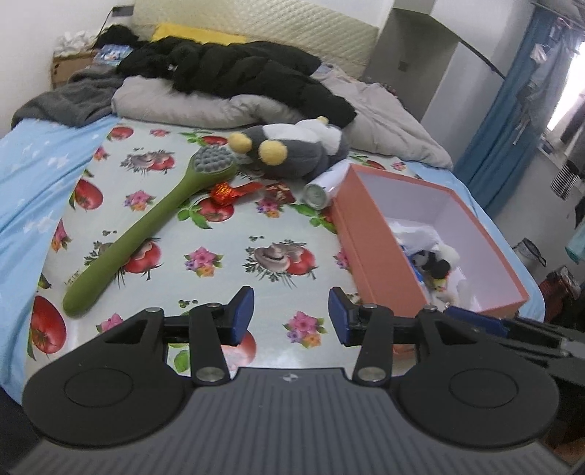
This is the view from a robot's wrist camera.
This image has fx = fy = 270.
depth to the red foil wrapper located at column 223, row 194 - 494 millimetres
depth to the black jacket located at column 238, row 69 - 709 millimetres
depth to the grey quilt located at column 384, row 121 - 1000 millimetres
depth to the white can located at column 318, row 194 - 553 millimetres
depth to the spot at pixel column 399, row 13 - 1539 millimetres
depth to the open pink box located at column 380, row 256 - 391 millimetres
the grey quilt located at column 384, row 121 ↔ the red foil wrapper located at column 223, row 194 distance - 803 millimetres
